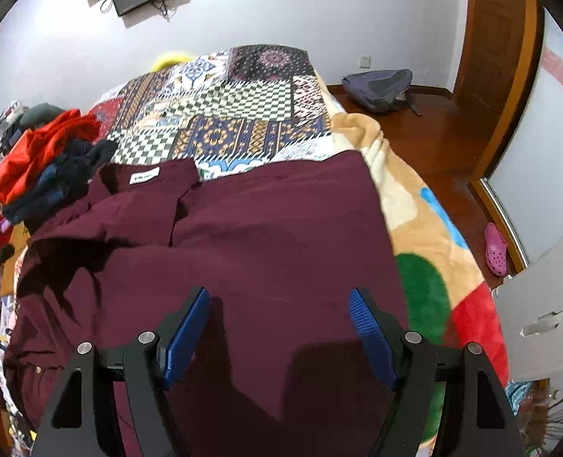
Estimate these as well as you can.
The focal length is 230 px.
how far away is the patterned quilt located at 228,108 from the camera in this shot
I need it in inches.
About 18 inches from the camera.
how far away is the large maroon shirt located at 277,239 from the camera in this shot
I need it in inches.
About 6 inches from the camera.
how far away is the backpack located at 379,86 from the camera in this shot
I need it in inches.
About 43 inches from the camera.
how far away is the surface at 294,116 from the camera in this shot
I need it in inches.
About 17 inches from the camera.
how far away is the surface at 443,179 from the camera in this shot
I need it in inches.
About 36 inches from the camera.
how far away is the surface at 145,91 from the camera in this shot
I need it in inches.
About 21 inches from the camera.
